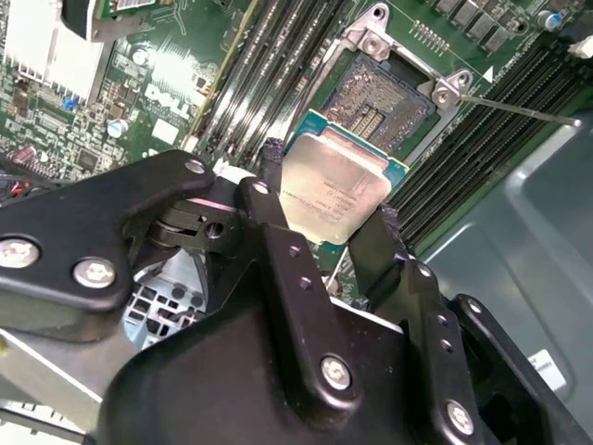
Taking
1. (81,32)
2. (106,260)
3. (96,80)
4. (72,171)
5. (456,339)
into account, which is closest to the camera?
(106,260)

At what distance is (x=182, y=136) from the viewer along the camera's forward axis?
0.218m

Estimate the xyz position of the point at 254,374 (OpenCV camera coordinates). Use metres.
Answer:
(-0.007, 0.026, 0.062)

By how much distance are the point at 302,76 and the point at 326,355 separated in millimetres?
163

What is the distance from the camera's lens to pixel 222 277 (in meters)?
0.102

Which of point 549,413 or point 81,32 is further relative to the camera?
point 81,32

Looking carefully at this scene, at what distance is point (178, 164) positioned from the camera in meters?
0.101

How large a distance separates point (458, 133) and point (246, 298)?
17.3cm

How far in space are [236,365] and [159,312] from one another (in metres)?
0.254

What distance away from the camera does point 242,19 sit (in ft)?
0.593

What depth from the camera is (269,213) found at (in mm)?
101

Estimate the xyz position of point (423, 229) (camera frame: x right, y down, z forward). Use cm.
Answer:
(8.5, 0.6, 24.2)

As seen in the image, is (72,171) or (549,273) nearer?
(549,273)

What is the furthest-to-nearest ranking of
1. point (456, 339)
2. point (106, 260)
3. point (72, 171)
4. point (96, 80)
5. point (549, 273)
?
point (72, 171), point (96, 80), point (549, 273), point (456, 339), point (106, 260)

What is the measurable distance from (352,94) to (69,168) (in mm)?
183

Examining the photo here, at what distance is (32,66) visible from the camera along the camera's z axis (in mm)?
192

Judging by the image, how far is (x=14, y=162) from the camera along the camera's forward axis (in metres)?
0.229

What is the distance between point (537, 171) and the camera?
0.680 feet

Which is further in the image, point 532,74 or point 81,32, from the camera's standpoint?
point 532,74

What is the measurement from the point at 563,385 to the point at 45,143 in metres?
0.294

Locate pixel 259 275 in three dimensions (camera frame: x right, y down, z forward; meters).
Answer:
(-0.008, 0.013, 0.084)

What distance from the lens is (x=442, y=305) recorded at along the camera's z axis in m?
0.102

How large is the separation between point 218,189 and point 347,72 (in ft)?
0.383
